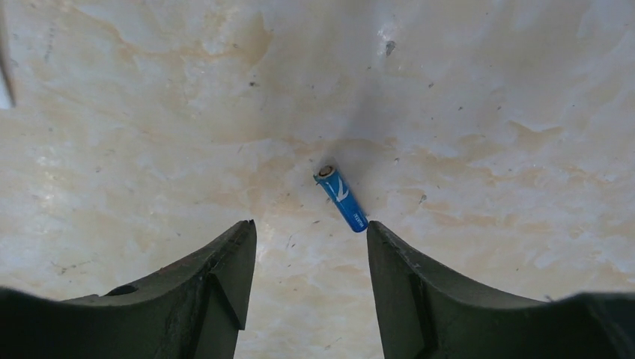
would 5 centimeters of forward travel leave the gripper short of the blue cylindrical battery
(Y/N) N
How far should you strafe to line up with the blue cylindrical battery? right: 0.9 centimeters
